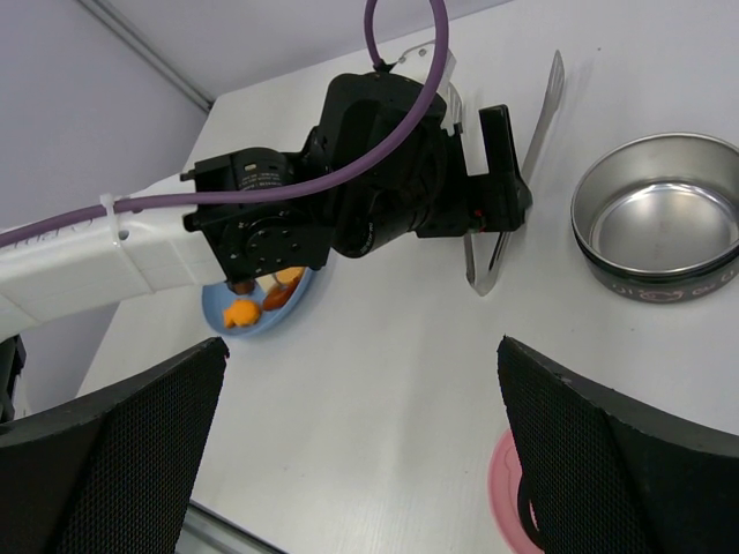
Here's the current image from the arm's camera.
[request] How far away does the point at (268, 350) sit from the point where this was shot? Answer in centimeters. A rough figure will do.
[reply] Around 56 centimeters.
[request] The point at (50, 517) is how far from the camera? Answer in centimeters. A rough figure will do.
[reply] Around 7 centimeters.
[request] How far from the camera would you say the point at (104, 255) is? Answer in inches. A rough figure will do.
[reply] Around 10 inches.
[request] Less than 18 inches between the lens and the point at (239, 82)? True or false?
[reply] False.
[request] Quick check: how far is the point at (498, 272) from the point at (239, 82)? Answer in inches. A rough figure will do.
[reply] Around 30 inches.
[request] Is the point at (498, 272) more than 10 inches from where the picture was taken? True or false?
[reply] True.
